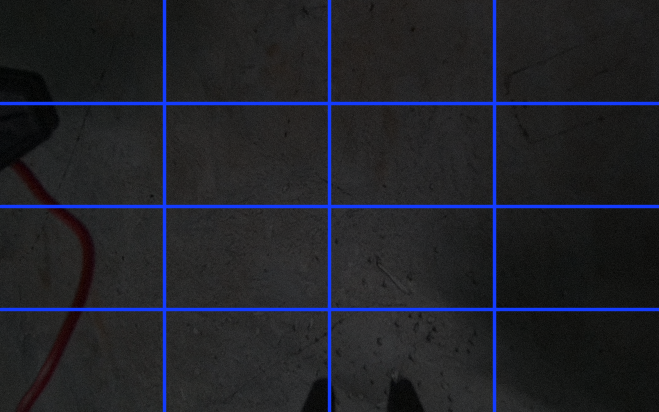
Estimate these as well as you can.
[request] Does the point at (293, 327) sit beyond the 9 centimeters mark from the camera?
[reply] Yes
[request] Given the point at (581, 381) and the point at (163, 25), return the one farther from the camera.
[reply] The point at (163, 25).
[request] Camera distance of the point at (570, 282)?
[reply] 11.1 centimeters.
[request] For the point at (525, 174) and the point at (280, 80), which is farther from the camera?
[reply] The farther one is the point at (280, 80).
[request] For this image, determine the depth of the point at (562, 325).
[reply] Its depth is about 11.3 centimeters.
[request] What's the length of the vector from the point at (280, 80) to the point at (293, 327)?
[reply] It's about 8.1 centimeters.
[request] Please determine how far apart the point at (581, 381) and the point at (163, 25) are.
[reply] The distance is about 18.1 centimeters.
